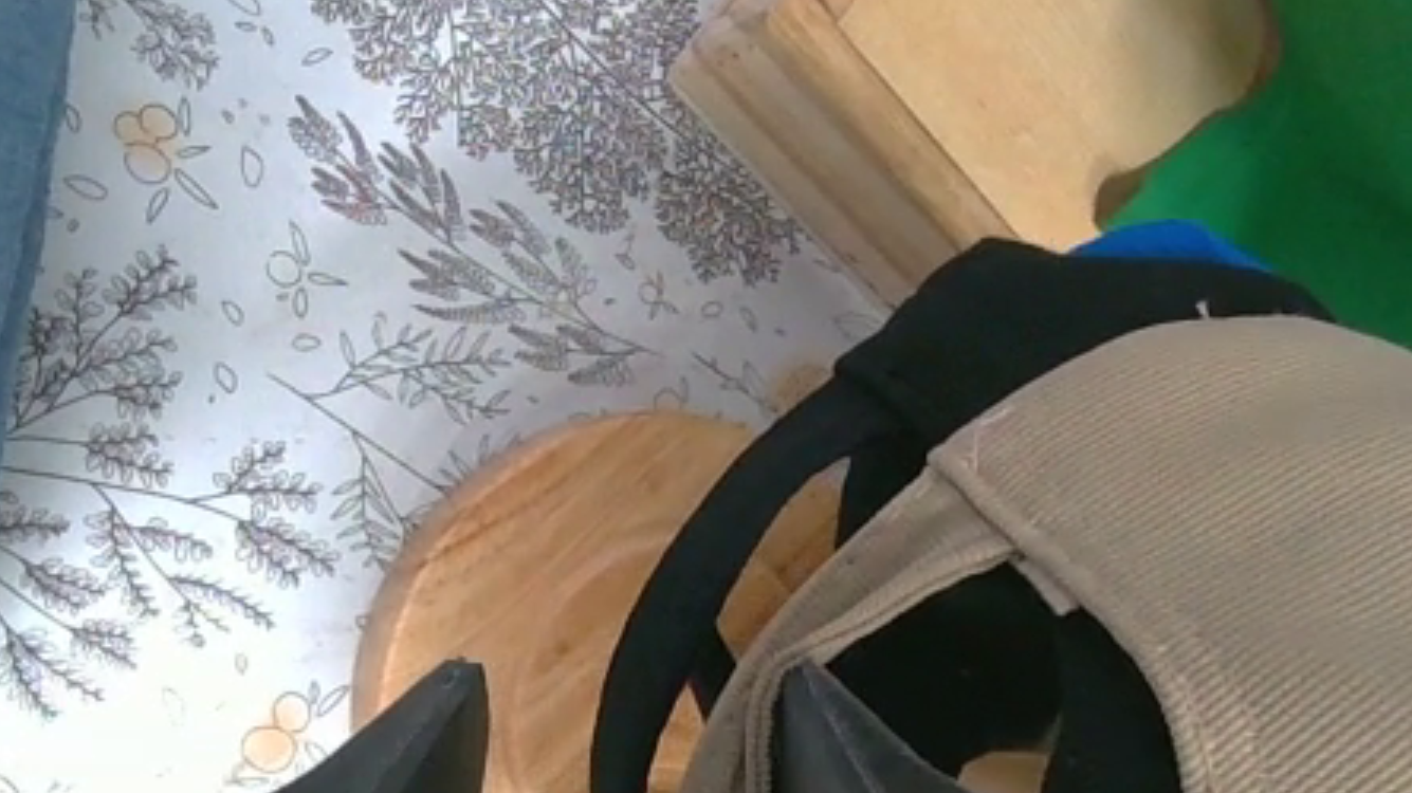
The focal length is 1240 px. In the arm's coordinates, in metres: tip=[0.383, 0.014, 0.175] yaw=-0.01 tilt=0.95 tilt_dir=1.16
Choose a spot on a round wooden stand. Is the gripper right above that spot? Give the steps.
Round wooden stand: at (518, 578)
Where the gripper would land: (603, 686)
Gap right in the image ~ 0.046 m (measured in the arm's xy plane; from this camera angle, the point appears left of the landing spot)
Gap up in the image ~ 0.005 m
Image right, in the arm's axes = (cos(yaw), sin(yaw)) = (cos(-0.01), sin(-0.01)) = (1.000, -0.010)
Image up, in the arm's axes = (-sin(yaw), cos(yaw)) = (0.010, 1.000)
Move = gap right * image right + gap up * image up = 0.046 * (1.000, -0.010) + 0.005 * (0.010, 1.000) = (0.046, 0.005) m
Target = tip + move = (0.383, 0.014) + (0.046, 0.005) = (0.429, 0.019) m
Distance to move = sqrt(0.046**2 + 0.005**2) = 0.046 m
Lined up (within 0.02 m)? 0.046 >= 0.02, so no
